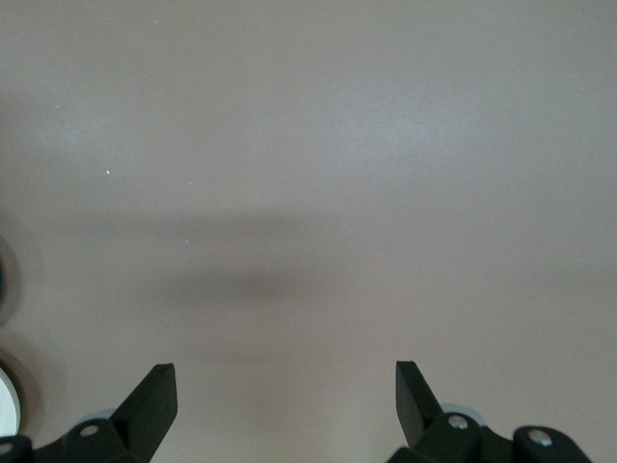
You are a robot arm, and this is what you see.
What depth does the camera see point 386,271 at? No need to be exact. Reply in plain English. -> The depth is 53 cm.
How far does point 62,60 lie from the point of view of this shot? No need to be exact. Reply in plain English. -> 50 cm, roughly.
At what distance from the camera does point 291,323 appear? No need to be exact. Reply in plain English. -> Somewhere near 55 cm.
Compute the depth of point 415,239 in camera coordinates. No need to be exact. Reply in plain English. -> Roughly 52 cm.
